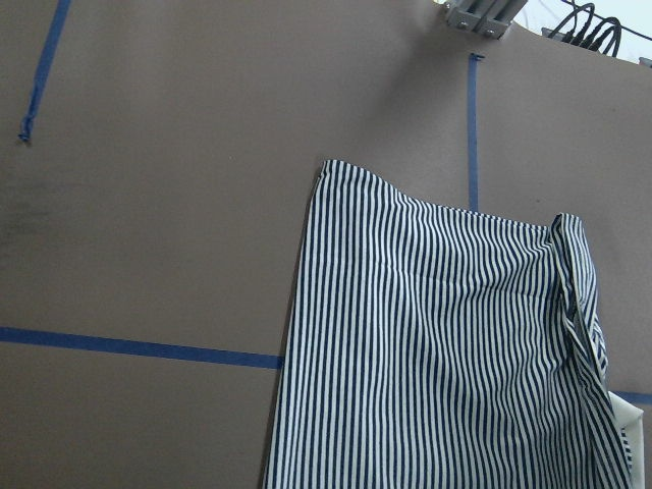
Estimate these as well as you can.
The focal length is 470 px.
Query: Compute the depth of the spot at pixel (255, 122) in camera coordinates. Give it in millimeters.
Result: 431 mm
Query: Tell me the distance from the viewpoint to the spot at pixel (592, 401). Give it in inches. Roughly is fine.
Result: 16 in
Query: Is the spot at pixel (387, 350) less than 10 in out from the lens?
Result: Nope
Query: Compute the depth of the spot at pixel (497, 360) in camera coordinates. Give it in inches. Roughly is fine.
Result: 17 in
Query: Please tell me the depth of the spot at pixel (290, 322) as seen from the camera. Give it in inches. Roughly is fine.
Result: 15 in
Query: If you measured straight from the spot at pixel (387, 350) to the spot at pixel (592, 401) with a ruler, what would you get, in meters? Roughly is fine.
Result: 0.19 m
